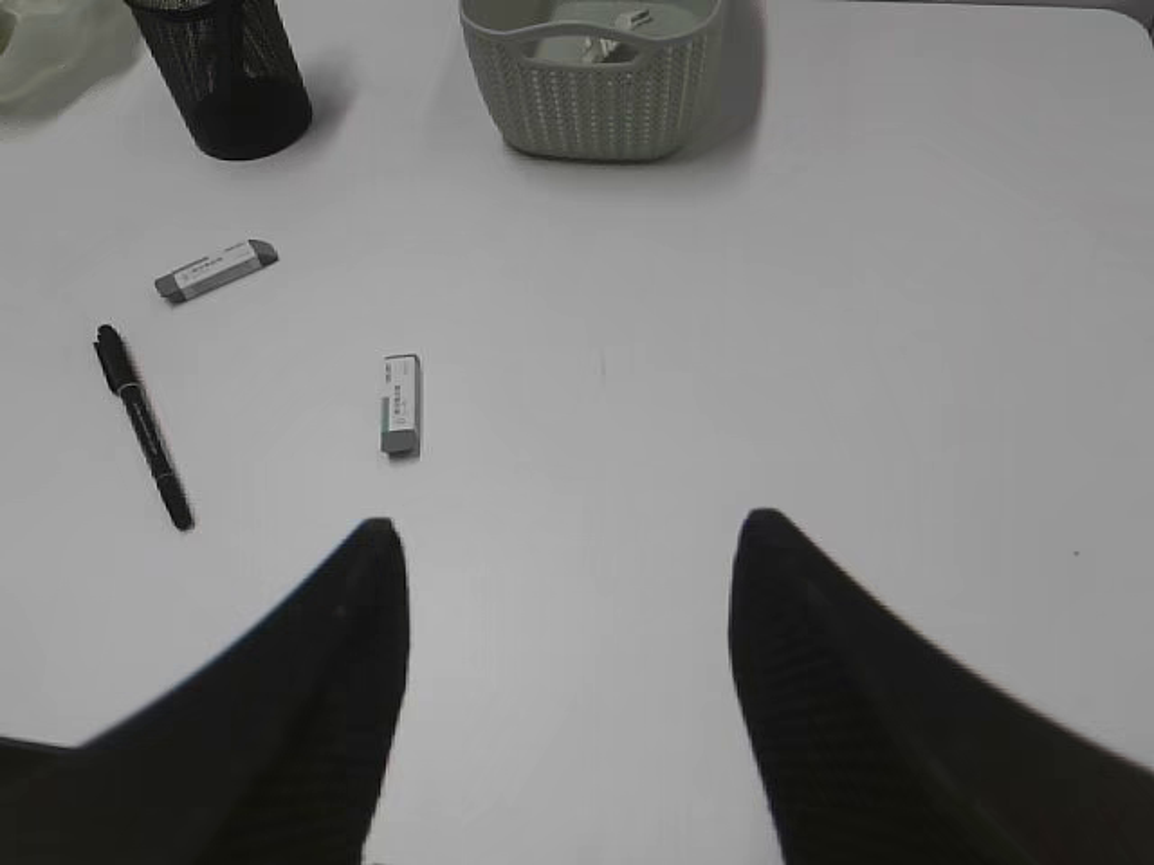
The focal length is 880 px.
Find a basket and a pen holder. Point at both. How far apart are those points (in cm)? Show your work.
Basket: pixel (631, 109), depth ≈ 48.9 cm
Pen holder: pixel (222, 53), depth ≈ 50.9 cm
Offset across the image ≈ 23.5 cm
Depth offset = 50.9 - 48.9 = 2.0 cm
Total distance = √(offset across the image² + depth offset²) = √(23.5² + 2.0²) = 23.6 cm
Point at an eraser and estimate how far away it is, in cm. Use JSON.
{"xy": [402, 368], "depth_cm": 43.4}
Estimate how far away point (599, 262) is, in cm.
48.3
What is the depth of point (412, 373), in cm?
43.2
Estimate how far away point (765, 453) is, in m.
0.404
